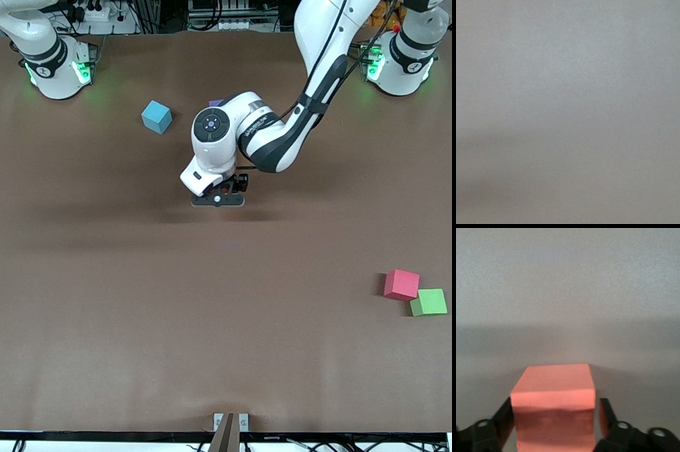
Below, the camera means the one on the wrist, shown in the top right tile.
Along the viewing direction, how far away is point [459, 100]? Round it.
23 inches.
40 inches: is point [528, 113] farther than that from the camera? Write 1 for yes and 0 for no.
0
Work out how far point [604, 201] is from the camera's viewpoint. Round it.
25 inches.
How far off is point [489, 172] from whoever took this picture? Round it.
24 inches.
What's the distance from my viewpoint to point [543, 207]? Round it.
25 inches.
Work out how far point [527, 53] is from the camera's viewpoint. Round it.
24 inches.
